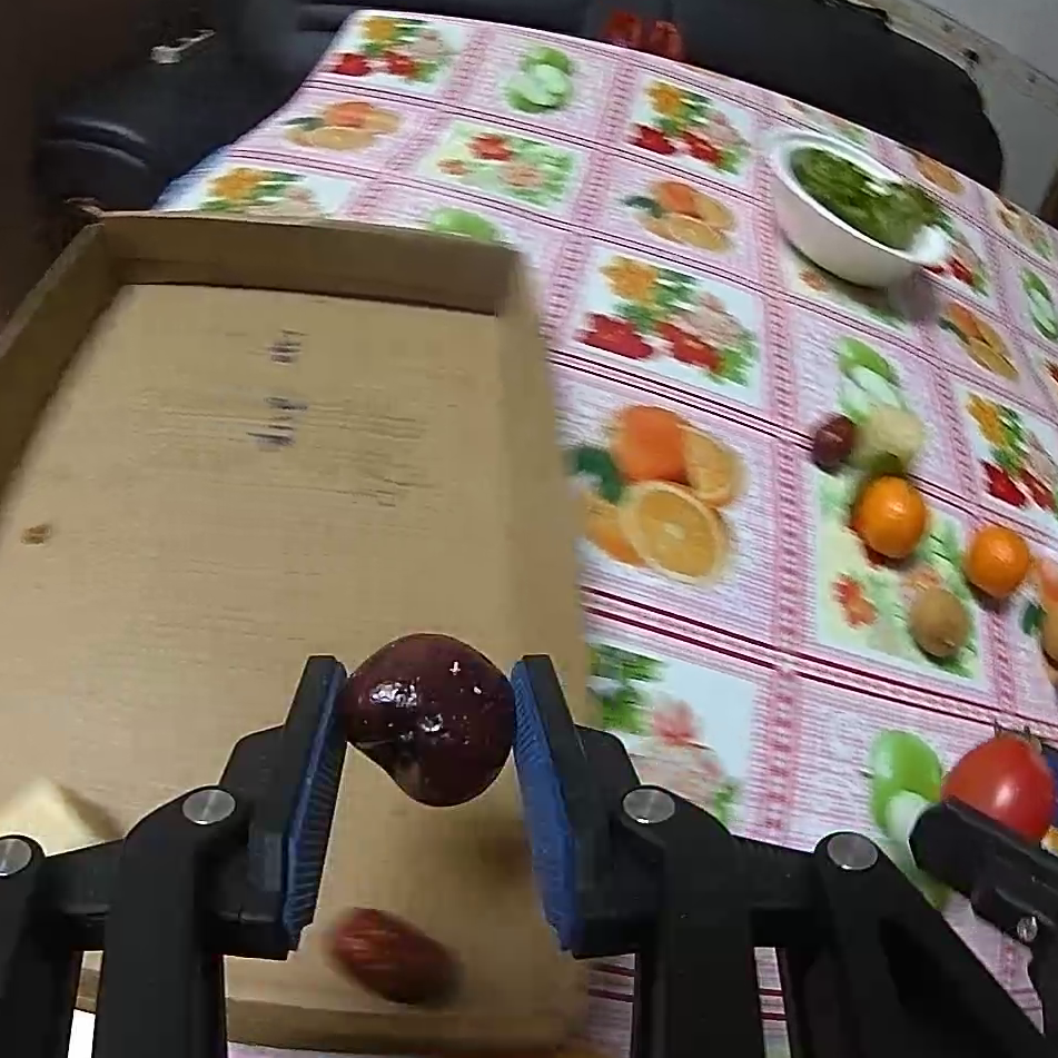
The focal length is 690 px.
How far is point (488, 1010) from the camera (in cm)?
14.4
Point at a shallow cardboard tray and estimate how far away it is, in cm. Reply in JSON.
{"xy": [238, 483], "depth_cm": 24.2}
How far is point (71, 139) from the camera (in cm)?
106.5
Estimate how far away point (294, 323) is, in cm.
30.2
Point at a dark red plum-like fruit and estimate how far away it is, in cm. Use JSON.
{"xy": [427, 717], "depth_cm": 10.8}
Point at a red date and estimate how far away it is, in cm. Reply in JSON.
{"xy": [388, 956], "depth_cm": 14.0}
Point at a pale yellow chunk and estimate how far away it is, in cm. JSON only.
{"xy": [43, 817], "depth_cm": 13.6}
